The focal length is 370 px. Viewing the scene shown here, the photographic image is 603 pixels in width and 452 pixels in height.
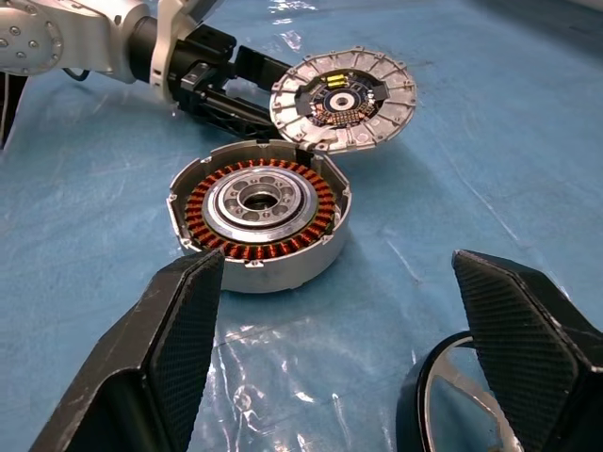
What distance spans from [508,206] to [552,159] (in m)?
0.073

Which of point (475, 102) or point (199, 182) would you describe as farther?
point (475, 102)

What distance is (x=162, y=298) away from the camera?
7.3 centimetres

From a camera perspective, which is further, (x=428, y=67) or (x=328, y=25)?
(x=328, y=25)

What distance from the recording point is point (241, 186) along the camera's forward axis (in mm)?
206

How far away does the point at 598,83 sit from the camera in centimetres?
35.1

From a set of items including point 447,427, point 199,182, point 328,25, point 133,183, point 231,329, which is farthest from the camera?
point 328,25

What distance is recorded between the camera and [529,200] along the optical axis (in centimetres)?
23.9

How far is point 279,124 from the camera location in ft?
0.762

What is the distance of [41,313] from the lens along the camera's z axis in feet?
0.608

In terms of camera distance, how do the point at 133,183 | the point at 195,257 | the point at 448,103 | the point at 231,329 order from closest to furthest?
the point at 195,257 < the point at 231,329 < the point at 133,183 < the point at 448,103

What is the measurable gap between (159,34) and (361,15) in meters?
0.332

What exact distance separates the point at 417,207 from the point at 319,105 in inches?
3.57

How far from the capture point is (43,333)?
178mm

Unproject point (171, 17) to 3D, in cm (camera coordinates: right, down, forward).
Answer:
(-8.6, -14.5, 25.2)

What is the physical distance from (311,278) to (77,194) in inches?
6.81

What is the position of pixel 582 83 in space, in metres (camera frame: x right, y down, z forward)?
(0.274, -0.139, 0.351)

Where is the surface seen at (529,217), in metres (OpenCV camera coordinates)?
(0.144, -0.006, 0.227)

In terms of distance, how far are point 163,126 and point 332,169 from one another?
0.551 feet

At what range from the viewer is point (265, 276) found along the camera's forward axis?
0.552ft

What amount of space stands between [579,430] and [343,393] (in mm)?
107

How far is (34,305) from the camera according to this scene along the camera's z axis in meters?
0.188

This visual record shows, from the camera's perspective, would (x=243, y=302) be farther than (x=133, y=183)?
No
